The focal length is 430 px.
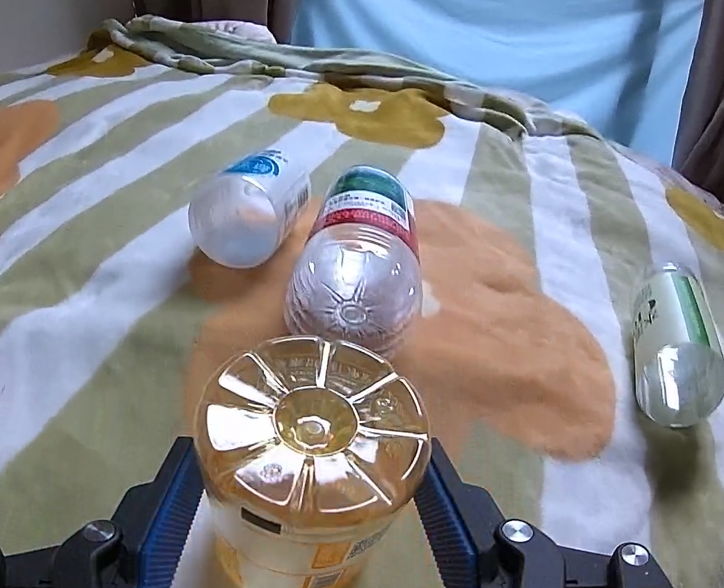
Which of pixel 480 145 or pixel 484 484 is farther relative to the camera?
pixel 480 145

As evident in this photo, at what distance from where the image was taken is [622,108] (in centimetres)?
92.6

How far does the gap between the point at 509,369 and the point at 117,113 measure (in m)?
0.54

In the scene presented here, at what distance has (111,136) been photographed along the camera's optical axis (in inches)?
16.47

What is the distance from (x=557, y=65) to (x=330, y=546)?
3.933ft

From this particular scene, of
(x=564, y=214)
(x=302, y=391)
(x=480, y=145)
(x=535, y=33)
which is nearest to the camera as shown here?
(x=302, y=391)

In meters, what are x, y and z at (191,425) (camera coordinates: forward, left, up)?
(0.165, 0.072, -0.055)

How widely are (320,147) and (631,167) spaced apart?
1.442 ft

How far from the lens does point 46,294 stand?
21.1 cm

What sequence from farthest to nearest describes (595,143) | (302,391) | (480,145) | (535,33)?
1. (535,33)
2. (595,143)
3. (480,145)
4. (302,391)

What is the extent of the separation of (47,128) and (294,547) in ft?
1.84

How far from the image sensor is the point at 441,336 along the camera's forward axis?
0.23 m

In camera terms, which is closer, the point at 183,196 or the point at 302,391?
the point at 302,391

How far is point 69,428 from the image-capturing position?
5.76 inches

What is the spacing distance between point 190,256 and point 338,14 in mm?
1071

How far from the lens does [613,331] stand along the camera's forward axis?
0.26 metres

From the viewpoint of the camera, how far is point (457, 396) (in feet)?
0.65

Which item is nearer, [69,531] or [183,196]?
[69,531]

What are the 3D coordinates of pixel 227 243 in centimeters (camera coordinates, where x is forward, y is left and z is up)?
(24.5, 7.9, 3.1)

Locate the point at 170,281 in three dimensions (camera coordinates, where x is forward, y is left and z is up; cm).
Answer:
(23.6, 11.3, 0.9)

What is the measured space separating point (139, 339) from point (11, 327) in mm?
84

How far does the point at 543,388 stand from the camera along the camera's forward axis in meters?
0.21

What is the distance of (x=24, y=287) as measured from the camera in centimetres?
21.2
